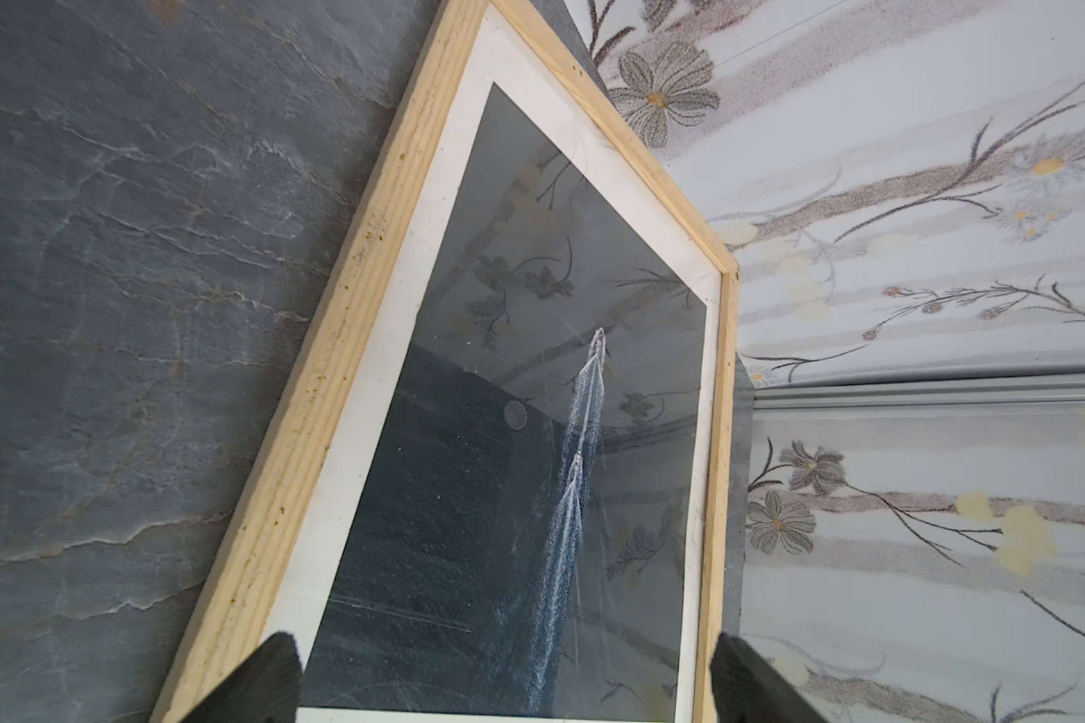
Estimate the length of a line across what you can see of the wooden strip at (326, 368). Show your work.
Real size ~ 2.3 cm
Edges: (299, 358), (353, 379)
Size in the image = sqrt((353 - 299)**2 + (379 - 358)**2) = 58 px
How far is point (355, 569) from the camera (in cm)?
19.4
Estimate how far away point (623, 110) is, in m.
0.479
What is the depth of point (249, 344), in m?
0.181
